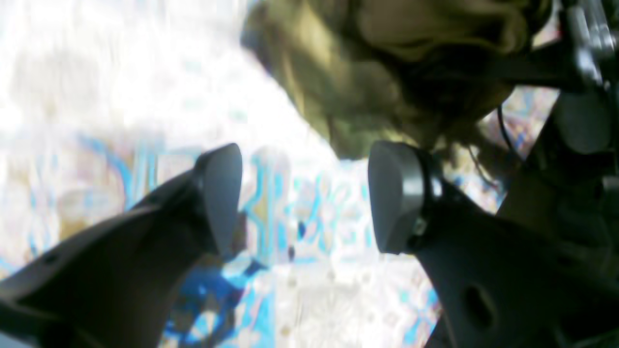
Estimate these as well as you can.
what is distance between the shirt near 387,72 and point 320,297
Best guess: 212 mm.
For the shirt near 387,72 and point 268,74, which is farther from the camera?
I think the shirt near 387,72.
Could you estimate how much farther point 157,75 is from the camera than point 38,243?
Around 38 mm deeper.
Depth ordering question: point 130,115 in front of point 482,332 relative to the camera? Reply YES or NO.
NO
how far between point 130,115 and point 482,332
About 212 mm, straight-line.
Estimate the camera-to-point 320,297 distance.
209 mm.
